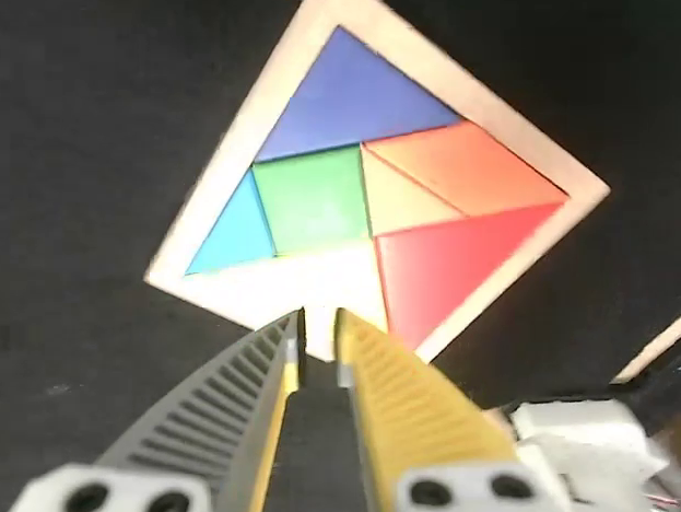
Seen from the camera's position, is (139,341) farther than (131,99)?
Yes

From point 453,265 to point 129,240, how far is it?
12.1 centimetres

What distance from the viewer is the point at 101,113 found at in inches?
5.97

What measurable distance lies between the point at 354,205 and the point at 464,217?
0.04 meters

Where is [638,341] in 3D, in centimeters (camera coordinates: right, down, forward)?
(13.5, 3.9, 23.0)

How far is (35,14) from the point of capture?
13.3 cm

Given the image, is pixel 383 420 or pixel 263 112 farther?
pixel 263 112

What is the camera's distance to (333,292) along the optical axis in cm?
19.7

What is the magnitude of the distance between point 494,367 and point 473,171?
0.343 feet

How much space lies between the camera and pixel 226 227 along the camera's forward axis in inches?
6.92

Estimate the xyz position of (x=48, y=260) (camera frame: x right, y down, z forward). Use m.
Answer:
(-0.108, 0.002, 0.183)

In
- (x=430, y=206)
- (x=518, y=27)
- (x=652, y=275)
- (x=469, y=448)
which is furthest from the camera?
(x=652, y=275)

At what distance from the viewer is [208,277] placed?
188 mm

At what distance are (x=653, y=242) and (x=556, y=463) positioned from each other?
0.12m

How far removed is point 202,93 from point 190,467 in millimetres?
111

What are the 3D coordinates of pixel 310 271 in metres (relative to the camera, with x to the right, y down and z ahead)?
(-0.011, 0.006, 0.190)

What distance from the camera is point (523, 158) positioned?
0.554 ft

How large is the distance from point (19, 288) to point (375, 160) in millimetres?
144

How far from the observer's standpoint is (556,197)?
0.586 feet

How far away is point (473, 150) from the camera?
165 millimetres

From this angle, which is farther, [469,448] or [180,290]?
[180,290]

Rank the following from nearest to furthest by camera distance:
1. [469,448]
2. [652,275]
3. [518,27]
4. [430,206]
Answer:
[469,448] → [518,27] → [430,206] → [652,275]

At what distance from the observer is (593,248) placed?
198 millimetres
